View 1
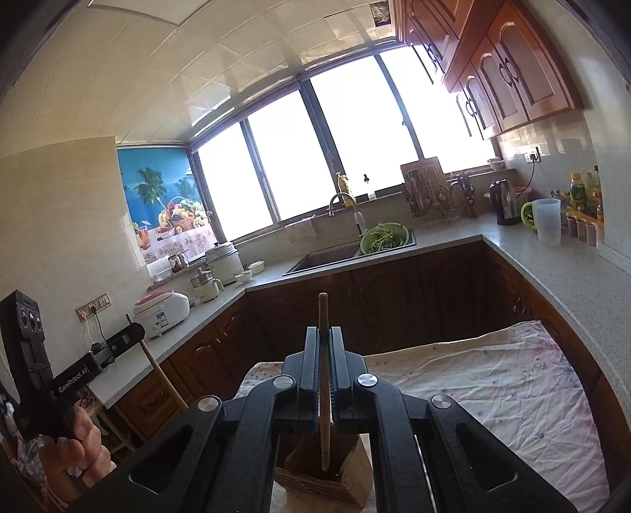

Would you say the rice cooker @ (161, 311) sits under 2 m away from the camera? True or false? true
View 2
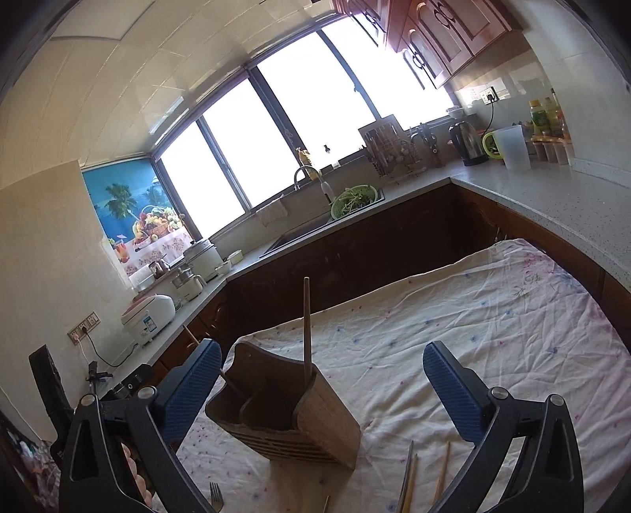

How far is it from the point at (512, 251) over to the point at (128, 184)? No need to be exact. 2.6 m
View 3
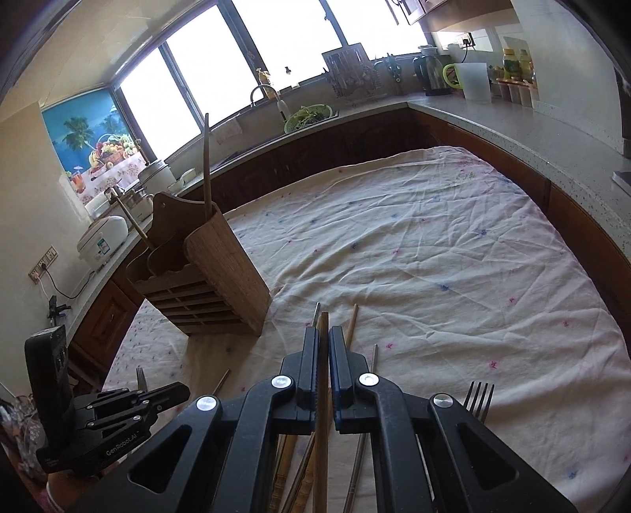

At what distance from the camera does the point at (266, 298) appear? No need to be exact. 0.3 m
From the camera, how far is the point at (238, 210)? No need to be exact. 0.6 m
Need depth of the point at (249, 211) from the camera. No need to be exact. 0.5 m
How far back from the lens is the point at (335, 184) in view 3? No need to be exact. 0.5 m
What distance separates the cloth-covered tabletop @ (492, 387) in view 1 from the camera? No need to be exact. 0.3 m
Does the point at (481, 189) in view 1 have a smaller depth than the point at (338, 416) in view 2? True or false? false
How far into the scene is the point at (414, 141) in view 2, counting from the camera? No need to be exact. 1.3 m
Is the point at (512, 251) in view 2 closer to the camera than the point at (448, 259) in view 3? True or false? false
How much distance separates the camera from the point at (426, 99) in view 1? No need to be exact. 1.4 m
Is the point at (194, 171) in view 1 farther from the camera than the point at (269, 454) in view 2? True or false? true
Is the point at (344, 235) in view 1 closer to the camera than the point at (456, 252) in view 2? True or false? false
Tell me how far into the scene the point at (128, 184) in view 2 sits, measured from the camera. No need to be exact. 1.6 m
